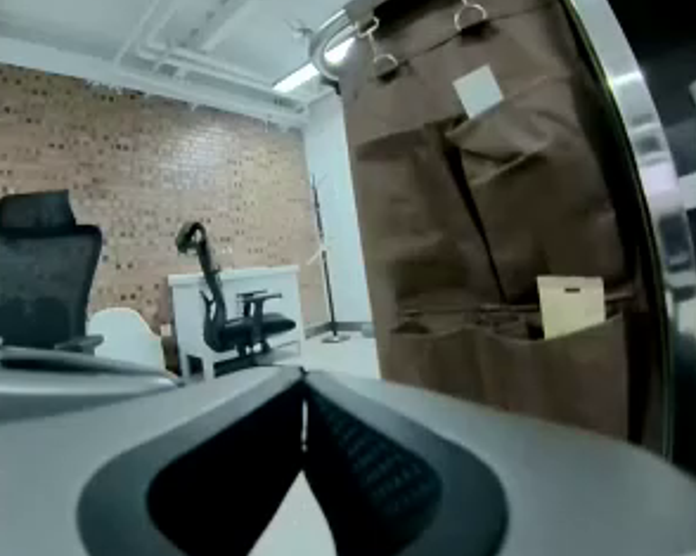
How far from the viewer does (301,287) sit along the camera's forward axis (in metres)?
3.509

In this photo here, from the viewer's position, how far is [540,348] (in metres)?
0.277

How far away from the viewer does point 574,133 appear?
0.738 feet

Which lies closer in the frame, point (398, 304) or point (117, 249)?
point (398, 304)

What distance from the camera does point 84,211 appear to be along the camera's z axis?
2.147 meters

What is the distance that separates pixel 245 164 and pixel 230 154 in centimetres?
16.9

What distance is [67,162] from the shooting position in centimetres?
202.2

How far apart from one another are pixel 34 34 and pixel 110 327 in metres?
2.151

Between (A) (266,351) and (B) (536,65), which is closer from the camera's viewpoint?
(B) (536,65)

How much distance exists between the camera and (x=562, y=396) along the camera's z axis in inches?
11.14

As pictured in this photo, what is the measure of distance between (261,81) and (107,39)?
4.592ft

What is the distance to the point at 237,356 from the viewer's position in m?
2.420

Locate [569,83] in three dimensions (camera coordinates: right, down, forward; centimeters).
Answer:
(17.3, -13.6, 22.4)

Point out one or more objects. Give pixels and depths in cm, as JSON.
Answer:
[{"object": "card", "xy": [574, 304], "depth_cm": 26.6}]

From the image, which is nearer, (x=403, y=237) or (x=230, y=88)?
(x=403, y=237)

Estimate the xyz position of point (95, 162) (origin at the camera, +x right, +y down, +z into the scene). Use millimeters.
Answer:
(-1879, -782, 2177)

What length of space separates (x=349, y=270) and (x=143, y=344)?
1966 millimetres

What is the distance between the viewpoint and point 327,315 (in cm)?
373.5
